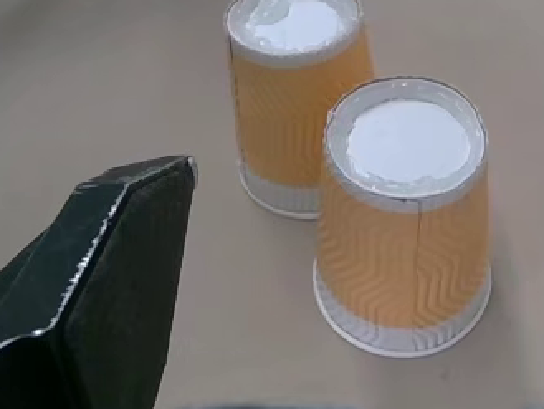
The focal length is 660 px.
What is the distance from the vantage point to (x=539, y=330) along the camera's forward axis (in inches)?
9.49

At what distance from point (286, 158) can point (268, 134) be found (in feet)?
0.041

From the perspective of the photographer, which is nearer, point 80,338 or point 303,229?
point 80,338

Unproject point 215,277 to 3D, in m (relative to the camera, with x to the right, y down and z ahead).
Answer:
(-0.022, 0.029, 0.275)

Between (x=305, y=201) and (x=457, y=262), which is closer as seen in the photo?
(x=457, y=262)

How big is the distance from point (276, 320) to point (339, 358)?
29mm

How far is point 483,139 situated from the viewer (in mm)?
200

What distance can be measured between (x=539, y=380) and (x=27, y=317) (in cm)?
21.1

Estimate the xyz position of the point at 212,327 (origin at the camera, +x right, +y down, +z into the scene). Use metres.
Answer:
(-0.022, 0.047, 0.261)

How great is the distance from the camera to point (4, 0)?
0.427 meters

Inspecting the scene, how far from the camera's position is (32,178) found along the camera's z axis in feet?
1.072

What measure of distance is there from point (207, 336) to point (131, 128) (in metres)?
0.128

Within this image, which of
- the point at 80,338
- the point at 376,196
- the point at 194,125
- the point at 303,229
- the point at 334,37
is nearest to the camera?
the point at 80,338

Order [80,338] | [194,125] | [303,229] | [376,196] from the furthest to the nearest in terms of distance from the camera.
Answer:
[194,125]
[303,229]
[376,196]
[80,338]

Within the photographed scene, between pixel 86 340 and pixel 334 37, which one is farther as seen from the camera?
pixel 334 37

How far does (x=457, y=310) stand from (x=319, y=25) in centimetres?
11.6

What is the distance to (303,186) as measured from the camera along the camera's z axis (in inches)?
10.96

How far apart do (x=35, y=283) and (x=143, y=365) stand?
2.0cm

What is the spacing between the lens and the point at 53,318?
62 mm

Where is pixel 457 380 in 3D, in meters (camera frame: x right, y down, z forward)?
(0.067, 0.063, 0.234)

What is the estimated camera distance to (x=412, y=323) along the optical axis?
0.236m

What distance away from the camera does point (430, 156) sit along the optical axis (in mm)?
198

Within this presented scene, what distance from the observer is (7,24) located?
16.16 inches
